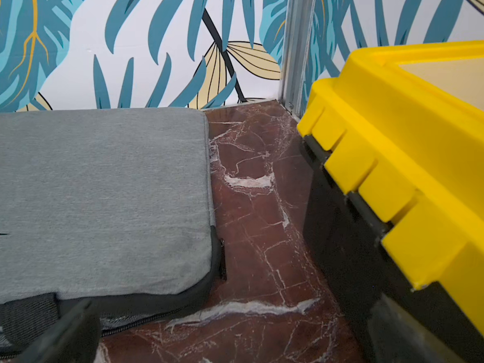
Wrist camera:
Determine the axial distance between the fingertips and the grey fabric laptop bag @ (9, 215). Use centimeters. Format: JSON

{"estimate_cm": 15}

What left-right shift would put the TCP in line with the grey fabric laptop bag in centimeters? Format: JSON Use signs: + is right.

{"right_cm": -22}

